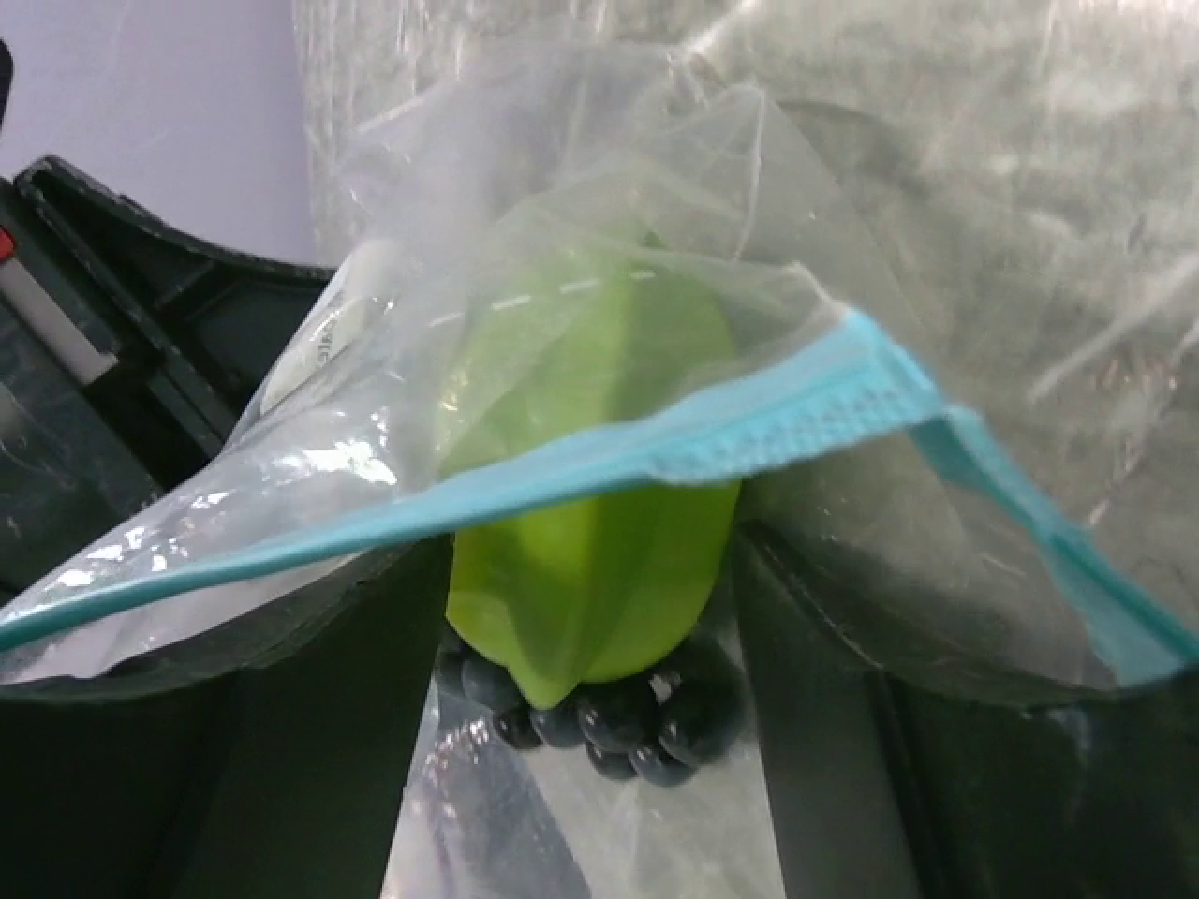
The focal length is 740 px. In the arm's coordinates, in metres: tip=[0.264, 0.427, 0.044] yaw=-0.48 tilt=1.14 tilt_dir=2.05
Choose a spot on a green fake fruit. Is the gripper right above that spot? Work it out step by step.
Green fake fruit: pixel (572, 594)
Spot straight below the gripper: (587, 536)
Gap right in the image ≈ 0.018 m (measured in the arm's xy plane; from this camera angle, the point appears left of the landing spot)
Gap up in the image ≈ -0.001 m
Image right, in the arm's axes = (cos(yaw), sin(yaw)) = (cos(-0.48), sin(-0.48)) = (0.887, -0.462)
Image up, in the arm's axes = (-sin(yaw), cos(yaw)) = (0.462, 0.887)
Move = gap right · image right + gap up · image up = 0.018 · (0.887, -0.462) + (-0.001) · (0.462, 0.887) = (0.016, -0.009) m
Goal = tip + move = (0.264, 0.427) + (0.016, -0.009) = (0.280, 0.418) m
Distance to move = √(0.016² + (-0.009)²) = 0.018 m
Lined up (within 0.02 m)? 0.018 < 0.02, so yes
